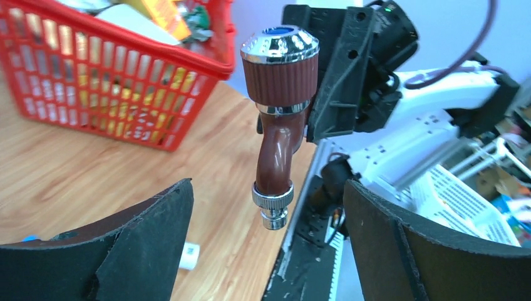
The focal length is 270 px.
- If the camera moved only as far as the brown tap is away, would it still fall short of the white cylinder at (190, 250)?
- Yes
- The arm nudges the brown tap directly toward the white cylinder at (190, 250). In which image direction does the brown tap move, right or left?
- Left
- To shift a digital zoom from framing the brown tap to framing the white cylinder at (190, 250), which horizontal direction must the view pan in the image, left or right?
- Left
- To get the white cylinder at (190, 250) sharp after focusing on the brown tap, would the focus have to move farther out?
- Yes
